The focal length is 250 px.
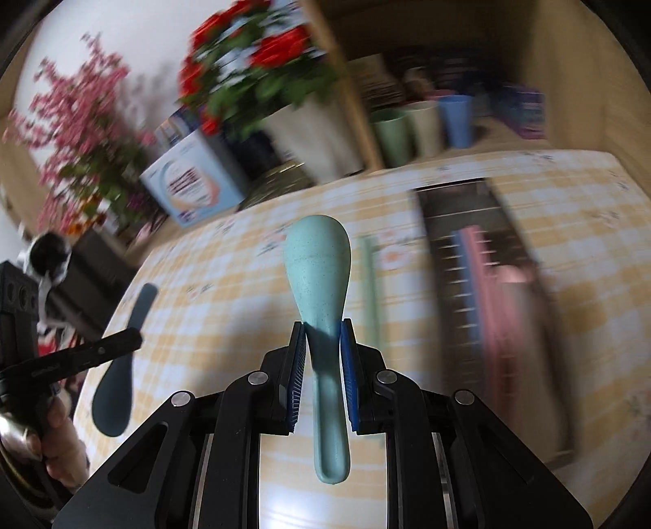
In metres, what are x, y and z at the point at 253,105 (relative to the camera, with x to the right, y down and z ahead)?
(-0.113, -0.274, 0.343)

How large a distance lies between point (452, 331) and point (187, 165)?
66.2 cm

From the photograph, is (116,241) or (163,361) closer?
(163,361)

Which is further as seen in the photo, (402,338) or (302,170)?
(302,170)

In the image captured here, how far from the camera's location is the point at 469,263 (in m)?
0.215

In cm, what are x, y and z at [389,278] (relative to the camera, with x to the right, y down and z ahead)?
(6.9, 0.8, 24.8)

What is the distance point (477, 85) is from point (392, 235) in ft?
1.826

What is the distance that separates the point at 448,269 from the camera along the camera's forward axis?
22.5cm

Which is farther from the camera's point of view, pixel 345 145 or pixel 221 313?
pixel 345 145

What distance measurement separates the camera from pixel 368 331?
21.9cm

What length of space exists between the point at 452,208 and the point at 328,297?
0.746 feet

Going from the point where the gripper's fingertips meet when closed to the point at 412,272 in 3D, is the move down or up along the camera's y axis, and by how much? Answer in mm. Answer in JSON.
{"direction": "up", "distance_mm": 35}

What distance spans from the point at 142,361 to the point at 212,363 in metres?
0.179

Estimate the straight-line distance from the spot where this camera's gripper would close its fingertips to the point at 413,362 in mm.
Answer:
98

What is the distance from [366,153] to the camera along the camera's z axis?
1.283 feet

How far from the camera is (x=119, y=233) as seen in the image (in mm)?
1024

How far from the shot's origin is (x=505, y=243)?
21.3cm

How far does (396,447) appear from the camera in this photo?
0.167 ft

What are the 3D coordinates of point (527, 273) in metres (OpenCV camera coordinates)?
(0.198, 0.003, 0.181)

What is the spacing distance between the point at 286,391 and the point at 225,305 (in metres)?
0.278

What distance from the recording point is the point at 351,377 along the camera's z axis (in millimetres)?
81

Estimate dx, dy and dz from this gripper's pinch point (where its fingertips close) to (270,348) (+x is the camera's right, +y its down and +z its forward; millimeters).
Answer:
(-54, 44, 118)

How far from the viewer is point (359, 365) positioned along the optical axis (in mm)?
86

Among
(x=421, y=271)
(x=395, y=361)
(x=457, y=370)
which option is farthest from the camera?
(x=421, y=271)

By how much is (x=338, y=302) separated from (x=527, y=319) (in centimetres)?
17.0

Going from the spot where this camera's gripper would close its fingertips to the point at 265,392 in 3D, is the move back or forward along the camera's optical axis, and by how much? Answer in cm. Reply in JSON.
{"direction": "back", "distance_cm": 5.5}

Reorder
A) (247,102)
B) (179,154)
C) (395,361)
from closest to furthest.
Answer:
(395,361)
(247,102)
(179,154)
